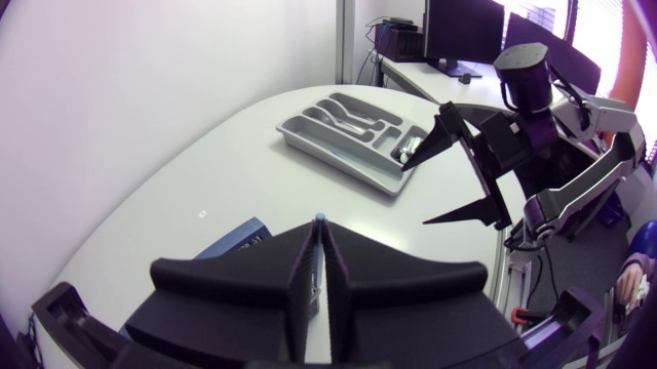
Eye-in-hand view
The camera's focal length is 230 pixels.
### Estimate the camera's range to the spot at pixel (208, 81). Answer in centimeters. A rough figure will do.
approximately 66 cm

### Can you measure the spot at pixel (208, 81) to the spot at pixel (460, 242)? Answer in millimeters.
approximately 824 mm

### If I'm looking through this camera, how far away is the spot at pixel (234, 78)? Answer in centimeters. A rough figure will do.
approximately 75 cm

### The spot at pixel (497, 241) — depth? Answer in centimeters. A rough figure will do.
approximately 39 cm

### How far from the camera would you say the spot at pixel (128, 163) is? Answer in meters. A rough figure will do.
approximately 0.50 m

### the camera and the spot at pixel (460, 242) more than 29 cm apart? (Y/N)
Y

